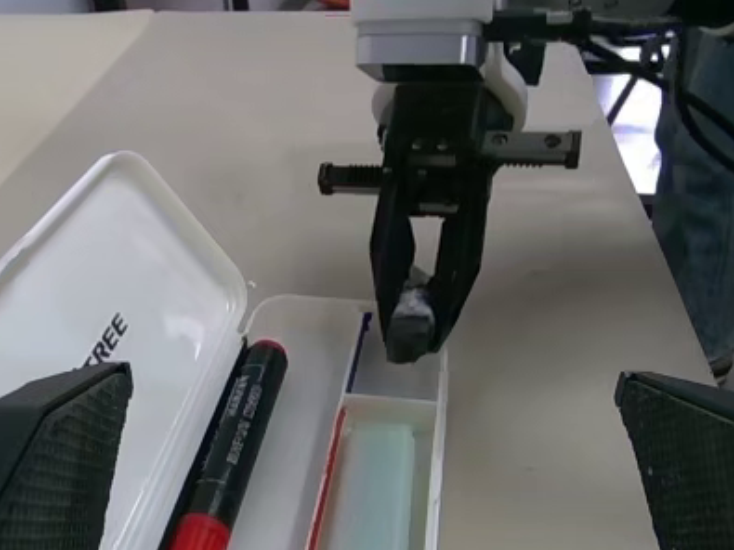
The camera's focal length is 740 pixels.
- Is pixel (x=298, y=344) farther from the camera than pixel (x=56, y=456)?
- yep
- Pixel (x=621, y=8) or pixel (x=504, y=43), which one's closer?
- pixel (x=504, y=43)
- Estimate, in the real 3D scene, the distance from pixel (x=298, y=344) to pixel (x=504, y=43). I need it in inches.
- ~5.8 inches
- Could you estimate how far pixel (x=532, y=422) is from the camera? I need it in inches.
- ~11.3 inches
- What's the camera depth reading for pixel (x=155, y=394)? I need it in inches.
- ~9.7 inches
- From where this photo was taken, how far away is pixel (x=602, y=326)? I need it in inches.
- ~13.4 inches
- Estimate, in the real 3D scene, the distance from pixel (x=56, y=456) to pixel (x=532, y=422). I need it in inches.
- ~9.4 inches
